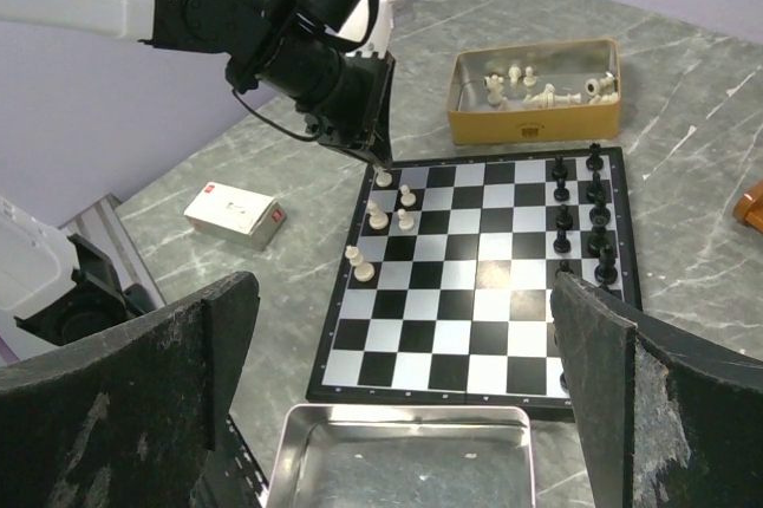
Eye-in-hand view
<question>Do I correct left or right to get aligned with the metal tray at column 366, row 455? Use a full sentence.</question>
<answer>Aligning the TCP with the metal tray at column 366, row 455 requires a shift to the left.</answer>
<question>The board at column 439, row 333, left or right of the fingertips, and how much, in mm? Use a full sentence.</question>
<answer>I need to move sideways to line up with the board at column 439, row 333, and the move is 20 mm to the right.</answer>
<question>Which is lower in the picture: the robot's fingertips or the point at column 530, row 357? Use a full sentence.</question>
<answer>In the picture, the point at column 530, row 357 appears lower than the robot's fingertips.</answer>
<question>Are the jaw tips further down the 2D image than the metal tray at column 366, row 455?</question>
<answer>No.</answer>
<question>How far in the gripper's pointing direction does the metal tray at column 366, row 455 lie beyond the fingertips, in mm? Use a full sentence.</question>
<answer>The forward distance from the fingertips along the gripper's pointing direction to the metal tray at column 366, row 455 is 41 mm.</answer>
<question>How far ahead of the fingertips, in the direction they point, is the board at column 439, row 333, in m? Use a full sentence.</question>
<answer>Measured along the approach axis, the fingertips are short of the board at column 439, row 333 by 0.135 m.</answer>
